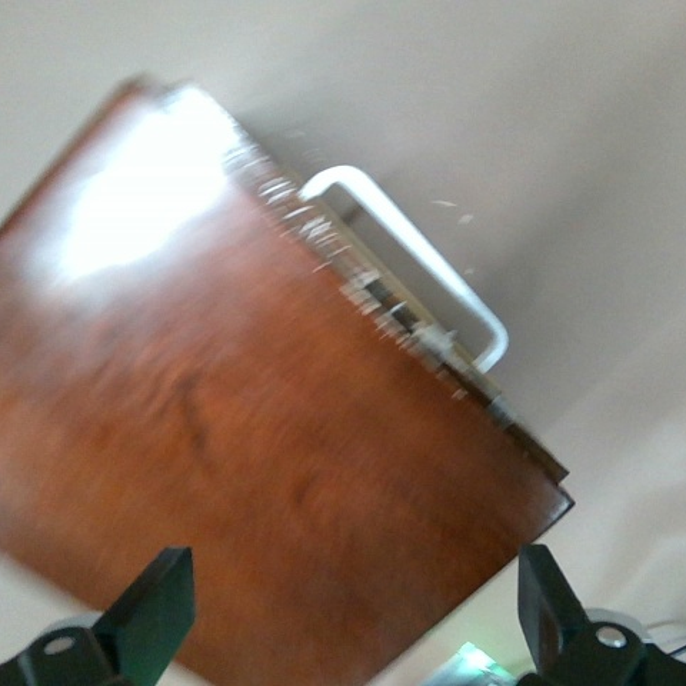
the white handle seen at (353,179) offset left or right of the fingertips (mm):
left 24
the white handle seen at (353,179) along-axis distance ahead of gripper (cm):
33.5
